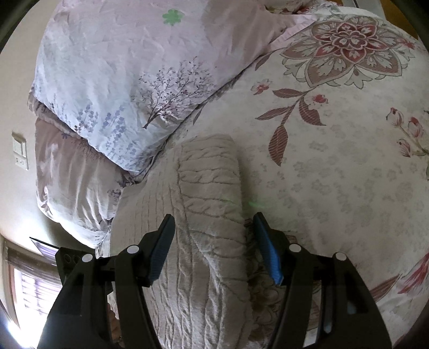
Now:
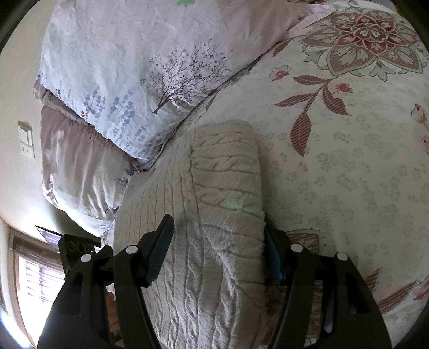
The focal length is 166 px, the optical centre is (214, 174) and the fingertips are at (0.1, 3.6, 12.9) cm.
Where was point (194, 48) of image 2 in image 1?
[180, 66]
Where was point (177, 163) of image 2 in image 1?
[167, 175]
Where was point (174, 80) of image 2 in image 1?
[162, 97]
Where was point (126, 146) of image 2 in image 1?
[118, 159]
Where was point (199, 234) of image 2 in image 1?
[188, 239]
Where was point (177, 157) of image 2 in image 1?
[166, 169]
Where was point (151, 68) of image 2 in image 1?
[140, 85]
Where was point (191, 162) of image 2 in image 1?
[179, 175]
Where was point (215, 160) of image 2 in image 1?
[200, 173]
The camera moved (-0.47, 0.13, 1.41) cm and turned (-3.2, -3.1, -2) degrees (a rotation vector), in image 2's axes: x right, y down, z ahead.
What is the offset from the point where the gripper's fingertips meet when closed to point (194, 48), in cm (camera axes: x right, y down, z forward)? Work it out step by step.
Match in image 1: (180, 66)
Lens distortion: too large to triangulate
Estimated depth ~ 15.7 cm
Right of the camera ~ -2.4 cm
Down from the camera ~ -15.2 cm
From the fingertips = (right, down, depth) - fingertips = (-2.4, -15.2, 15.7) - (0.1, 3.6, 12.9) = (-2.5, -18.8, 2.8) cm
If I closed now, would that point be between the fingertips? no
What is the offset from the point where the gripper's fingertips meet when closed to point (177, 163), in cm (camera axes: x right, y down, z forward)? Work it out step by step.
Match in image 1: (167, 175)
Lens distortion: small
With the camera's turn undone = (167, 175) rotated by (3.2, 3.1, 2) degrees = (177, 164)
Shift in y = 164 - 163 = 1 px, too small to triangulate
Estimated depth ~ 15.9 cm
Right of the camera = (x - centre x) * depth / focal length = (177 - 214) * 15.9 / 166 = -3.5 cm
Down from the camera = (y - centre y) * depth / focal length = (163 - 174) * 15.9 / 166 = -1.1 cm
From the fingertips = (right, down, depth) - fingertips = (-3.5, -1.1, 15.9) - (0.1, 3.6, 12.9) = (-3.6, -4.7, 3.0) cm
If I closed now, would that point be between the fingertips? no
